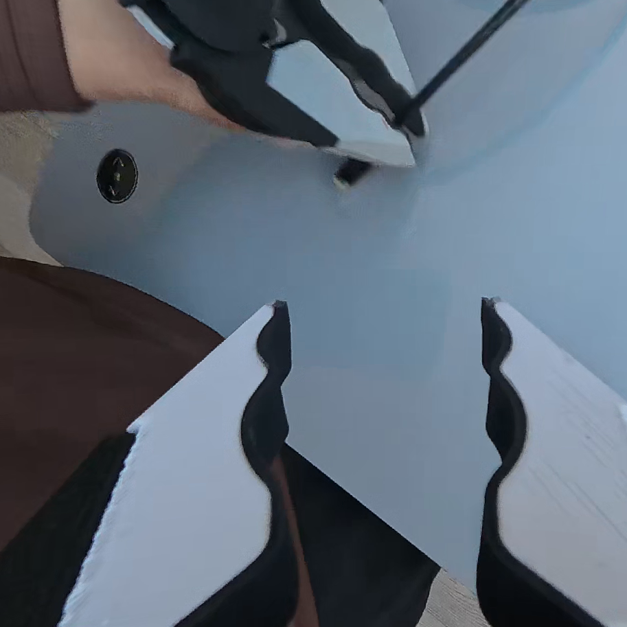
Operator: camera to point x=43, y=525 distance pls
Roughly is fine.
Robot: About 8 cm.
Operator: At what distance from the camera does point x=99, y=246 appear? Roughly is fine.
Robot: About 41 cm.
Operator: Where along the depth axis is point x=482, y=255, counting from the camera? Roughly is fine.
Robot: About 28 cm.
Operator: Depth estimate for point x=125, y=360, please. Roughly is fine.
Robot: About 31 cm.
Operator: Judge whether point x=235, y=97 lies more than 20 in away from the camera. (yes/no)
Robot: No.
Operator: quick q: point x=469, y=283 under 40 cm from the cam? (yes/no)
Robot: Yes.
